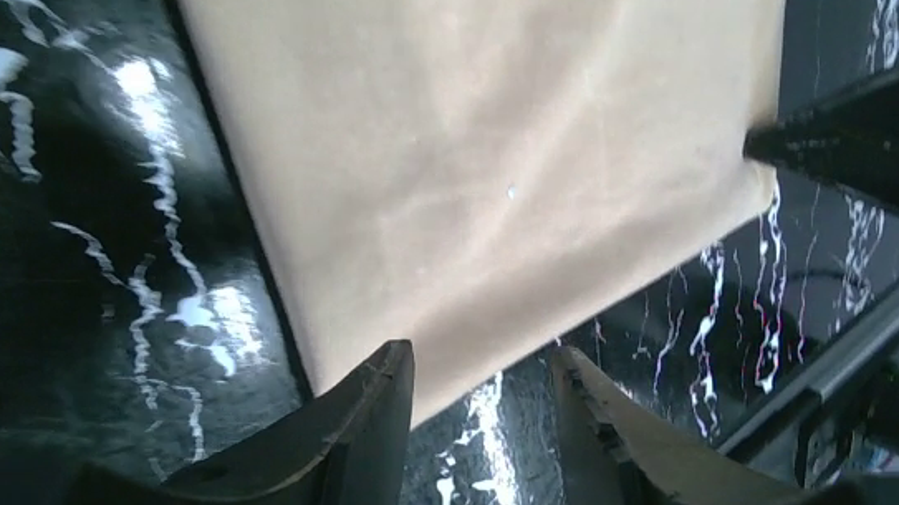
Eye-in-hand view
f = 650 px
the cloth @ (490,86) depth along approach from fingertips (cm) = 9.1
